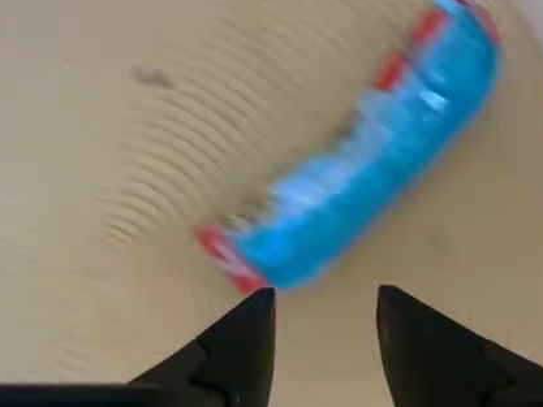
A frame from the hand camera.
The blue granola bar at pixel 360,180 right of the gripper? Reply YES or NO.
YES
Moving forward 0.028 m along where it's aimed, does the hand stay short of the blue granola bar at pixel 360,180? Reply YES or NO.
YES
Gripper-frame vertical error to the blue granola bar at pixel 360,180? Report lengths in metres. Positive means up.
+0.025
